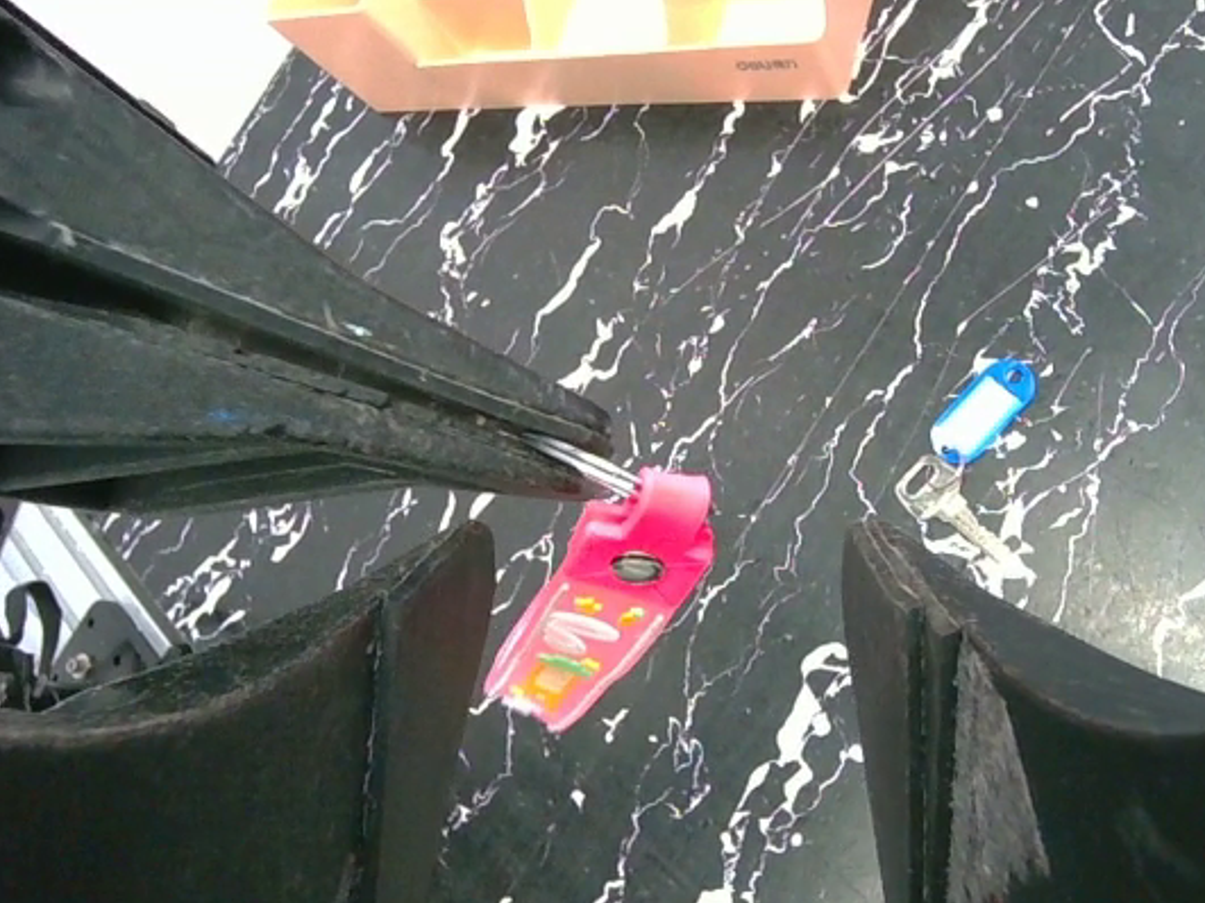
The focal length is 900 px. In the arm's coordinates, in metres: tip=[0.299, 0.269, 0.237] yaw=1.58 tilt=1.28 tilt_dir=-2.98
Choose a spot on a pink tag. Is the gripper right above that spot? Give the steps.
Pink tag: at (638, 557)
Going straight down, the gripper lands at: (665, 535)
Error right in the picture ≈ 0.009 m (measured parallel to the ground, though from here the point appears left of the landing spot)
Error up in the picture ≈ -0.010 m
Picture right, in the arm's axes = (cos(yaw), sin(yaw)) = (cos(1.58), sin(1.58)) = (-0.009, 1.000)
Picture up, in the arm's axes = (-sin(yaw), cos(yaw)) = (-1.000, -0.009)
Move = error right × picture right + error up × picture up = 0.009 × (-0.009, 1.000) + (-0.010) × (-1.000, -0.009) = (0.010, 0.009) m
New position = tip + move = (0.299, 0.269) + (0.010, 0.009) = (0.309, 0.278) m
Distance to move = √(0.010² + 0.009²) = 0.013 m
Lined up (within 0.02 m)? 0.013 < 0.02, so yes
